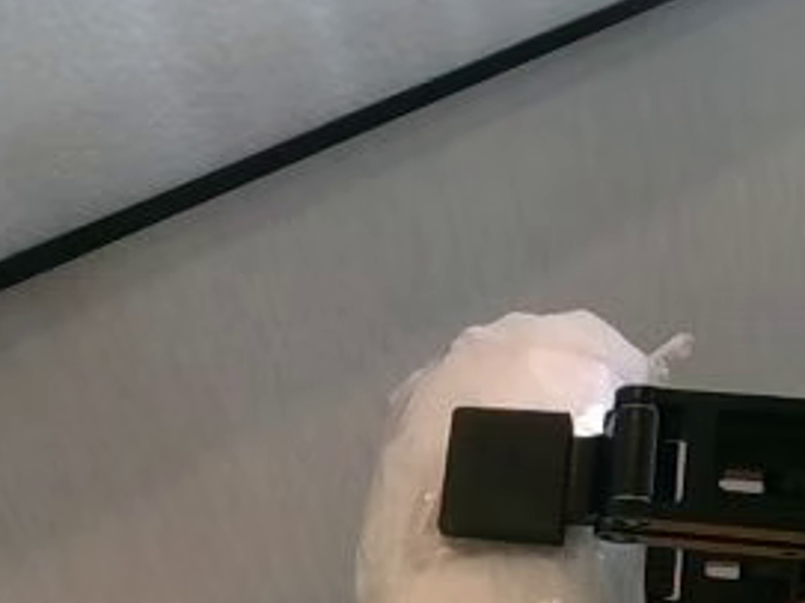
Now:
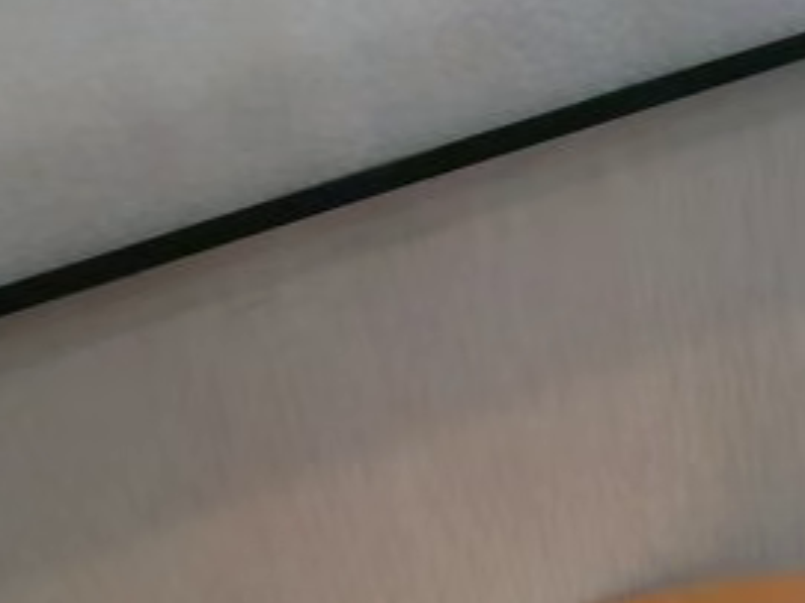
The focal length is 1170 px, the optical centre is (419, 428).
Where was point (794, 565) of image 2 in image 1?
out of view
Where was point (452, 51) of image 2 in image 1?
out of view
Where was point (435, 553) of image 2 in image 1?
out of view
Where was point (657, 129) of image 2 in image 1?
[62, 290]
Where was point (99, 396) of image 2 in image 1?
out of view
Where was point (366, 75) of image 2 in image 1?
out of view
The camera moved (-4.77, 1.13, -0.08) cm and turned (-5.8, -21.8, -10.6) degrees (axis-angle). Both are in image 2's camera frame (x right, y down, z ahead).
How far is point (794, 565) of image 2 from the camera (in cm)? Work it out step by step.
Same point in image 1: out of view, so can't triangulate
Depth by eye ≈ 62.7 cm
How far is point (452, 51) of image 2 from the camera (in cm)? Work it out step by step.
Same point in image 1: out of view, so can't triangulate
Depth by eye ≈ 46.9 cm
